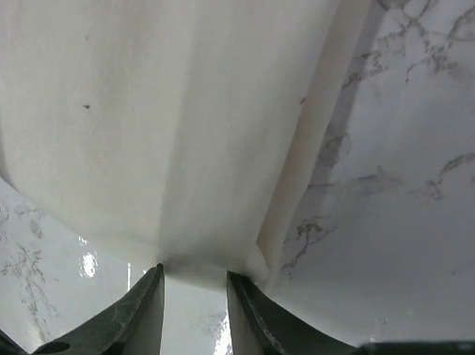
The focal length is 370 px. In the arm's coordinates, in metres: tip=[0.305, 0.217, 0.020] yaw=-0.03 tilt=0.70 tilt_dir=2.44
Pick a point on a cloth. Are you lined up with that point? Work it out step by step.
Cloth: pixel (159, 122)
Spot straight below the gripper: (201, 272)
Error right in the image ≈ -0.016 m
Error up in the image ≈ 0.060 m
Image right, in the arm's axes = (cos(yaw), sin(yaw)) = (cos(-0.03), sin(-0.03)) = (1.000, -0.030)
Image up, in the arm's axes = (-sin(yaw), cos(yaw)) = (0.030, 1.000)
Move = error right · image right + error up · image up = -0.016 · (1.000, -0.030) + 0.060 · (0.030, 1.000) = (-0.014, 0.060) m
New position = tip + move = (0.305, 0.217) + (-0.014, 0.060) = (0.291, 0.277) m
Length of the move = √((-0.014)² + 0.060²) = 0.062 m
Lined up (within 0.02 m)? 0.062 ≥ 0.02, so no
